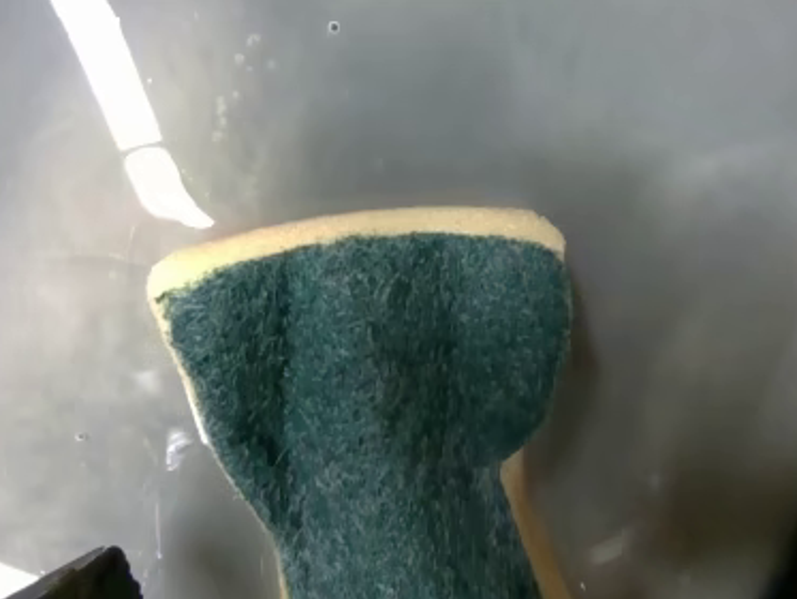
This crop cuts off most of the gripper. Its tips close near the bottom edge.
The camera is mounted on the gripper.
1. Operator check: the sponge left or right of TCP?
Confirmed: left.
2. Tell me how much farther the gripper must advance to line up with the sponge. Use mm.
Estimated 10 millimetres.
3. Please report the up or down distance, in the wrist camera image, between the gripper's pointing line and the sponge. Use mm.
Shift 34 millimetres up to line up.
